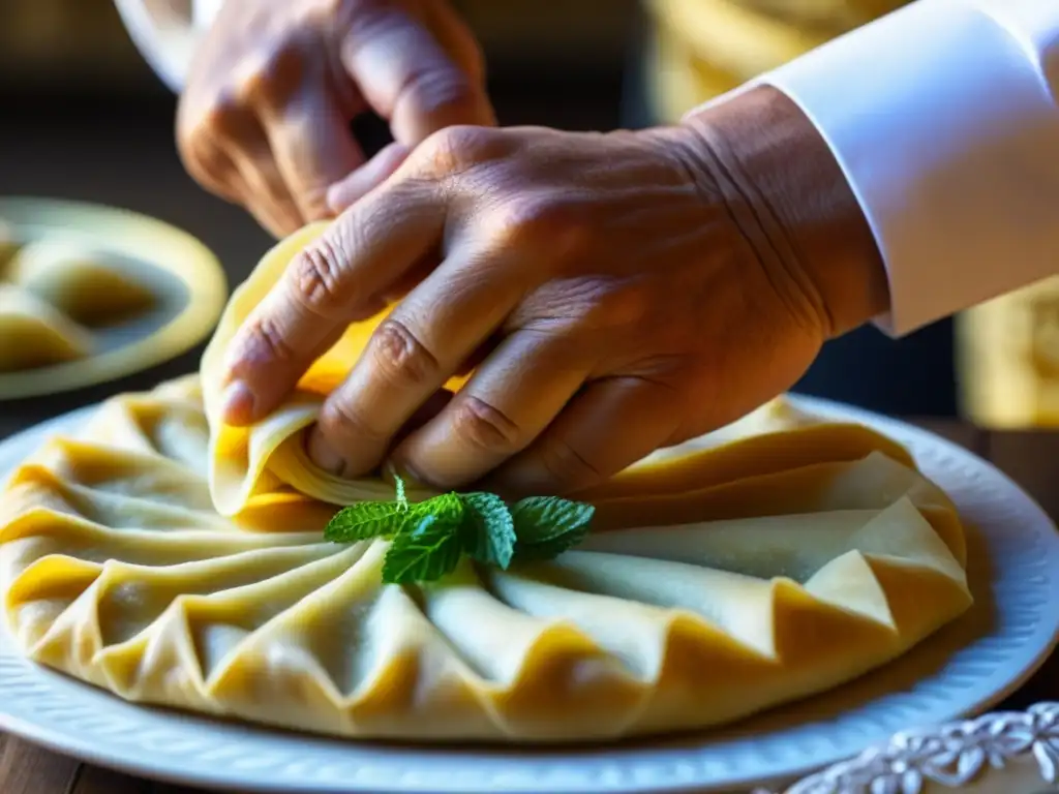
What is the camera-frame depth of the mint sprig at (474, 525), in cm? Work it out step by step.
Edges: (331, 517), (573, 544)
Actual size across the view: about 6.4 cm
Size in pixels = sqrt((573 - 331)^2 + (544 - 517)^2) = 244 px
Focal length: about 1980 px
Depth = focal length * actual size / size in pixels = 1980 * 6.4 / 244 = 51.9 cm
